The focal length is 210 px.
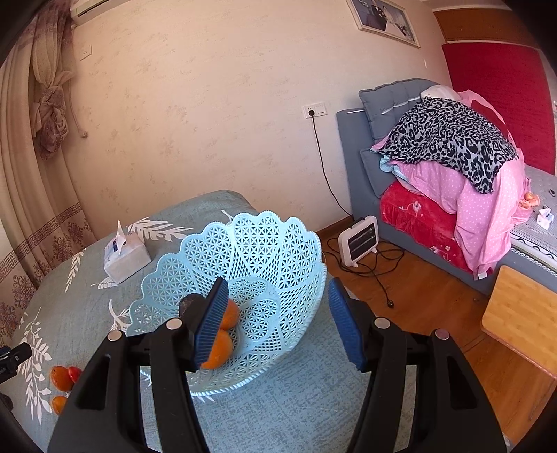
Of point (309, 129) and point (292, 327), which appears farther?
point (309, 129)

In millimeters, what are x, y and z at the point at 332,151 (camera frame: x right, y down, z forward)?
(394, -533, 1378)

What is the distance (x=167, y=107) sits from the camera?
902 mm

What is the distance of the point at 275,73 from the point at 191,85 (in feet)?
1.648

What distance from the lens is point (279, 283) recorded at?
226 millimetres

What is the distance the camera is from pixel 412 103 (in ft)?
3.905

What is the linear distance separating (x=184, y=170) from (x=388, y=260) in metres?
1.313

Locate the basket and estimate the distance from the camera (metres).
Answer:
[272,244], 0.249 metres

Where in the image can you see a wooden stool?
(522,314)

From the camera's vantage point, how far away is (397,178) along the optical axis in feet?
3.811

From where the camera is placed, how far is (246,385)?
14.4 cm

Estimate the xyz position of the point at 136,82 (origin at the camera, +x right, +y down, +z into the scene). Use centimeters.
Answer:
(-74.6, -78.7, 76.7)

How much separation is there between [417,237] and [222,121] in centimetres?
128.4

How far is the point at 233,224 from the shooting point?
271 mm

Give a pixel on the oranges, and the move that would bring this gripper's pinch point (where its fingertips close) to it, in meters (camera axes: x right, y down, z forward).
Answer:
(232, 314), offset (-0.042, 0.042, 0.056)

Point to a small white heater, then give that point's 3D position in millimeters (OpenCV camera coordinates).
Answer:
[359,244], at (512, 96, 1250)

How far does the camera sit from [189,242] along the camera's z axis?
26.9cm

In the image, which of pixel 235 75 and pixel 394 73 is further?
pixel 394 73

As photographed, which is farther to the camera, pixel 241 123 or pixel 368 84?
pixel 368 84

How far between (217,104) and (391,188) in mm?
1143

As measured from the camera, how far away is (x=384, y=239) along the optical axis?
53.46 inches
